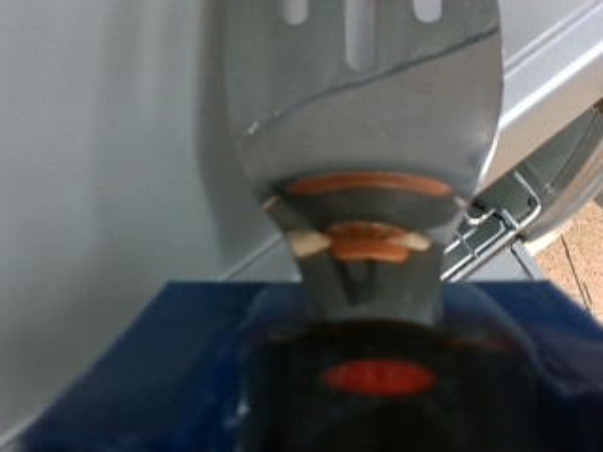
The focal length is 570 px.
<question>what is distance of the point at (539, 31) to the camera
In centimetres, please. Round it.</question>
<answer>Roughly 13cm from the viewpoint.</answer>
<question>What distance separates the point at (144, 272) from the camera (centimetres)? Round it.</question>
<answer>Approximately 11cm.</answer>
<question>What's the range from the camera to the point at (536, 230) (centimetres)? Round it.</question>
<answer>I'd estimate 28cm.</answer>
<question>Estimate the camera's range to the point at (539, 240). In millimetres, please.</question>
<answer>Maybe 299mm.</answer>
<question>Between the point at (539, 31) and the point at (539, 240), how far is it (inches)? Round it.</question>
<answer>I'd say 7in.</answer>
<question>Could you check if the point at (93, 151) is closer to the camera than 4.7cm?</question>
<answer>no</answer>
